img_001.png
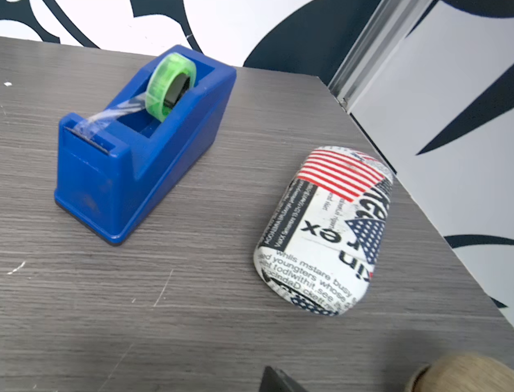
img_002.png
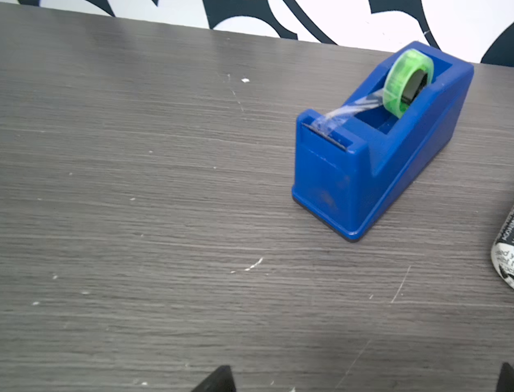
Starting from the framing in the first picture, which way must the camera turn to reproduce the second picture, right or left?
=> left
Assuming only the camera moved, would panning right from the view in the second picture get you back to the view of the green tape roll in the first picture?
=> yes
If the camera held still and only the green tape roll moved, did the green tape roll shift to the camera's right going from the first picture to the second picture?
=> yes
